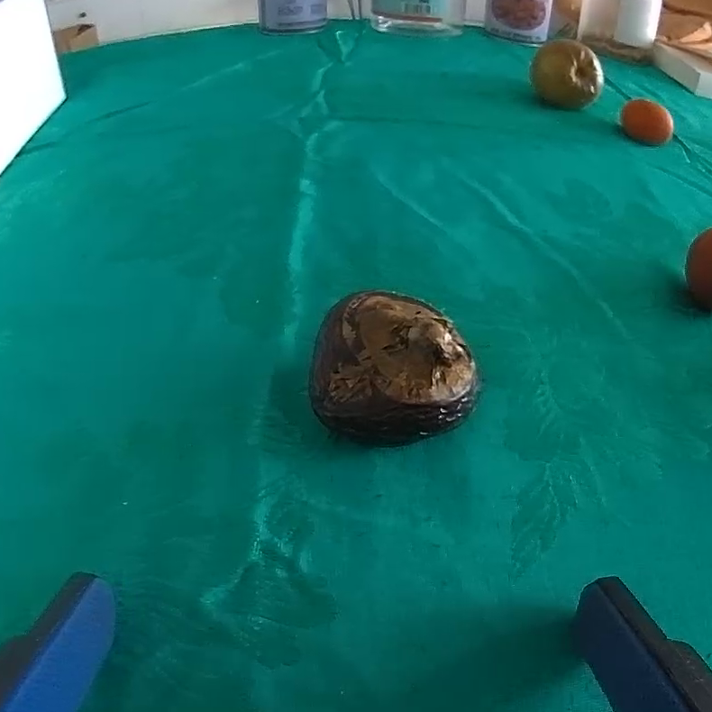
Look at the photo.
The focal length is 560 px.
1. Would 'it's to the right of the dark brown wrinkled fruit at <395, 379>' be a correct hint for locating the small orange at <647, 121> in this photo? Answer in JSON.
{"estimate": "yes"}
2. Would a block dropped immediately to the image-right of the small orange at <647, 121> crowd the space between the small orange at <647, 121> and the dark brown wrinkled fruit at <395, 379>? Answer in JSON.
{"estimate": "no"}
3. Would `dist(the green fruit at <568, 73>) < dist(the dark brown wrinkled fruit at <395, 379>)` evaluate to true, with dist measured from the camera? Answer in JSON.
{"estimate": "no"}
4. If y increases upward from the bottom of the image, is the y of the green fruit at <568, 73> minus the y of the dark brown wrinkled fruit at <395, 379> negative or positive? Answer in JSON.
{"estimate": "positive"}
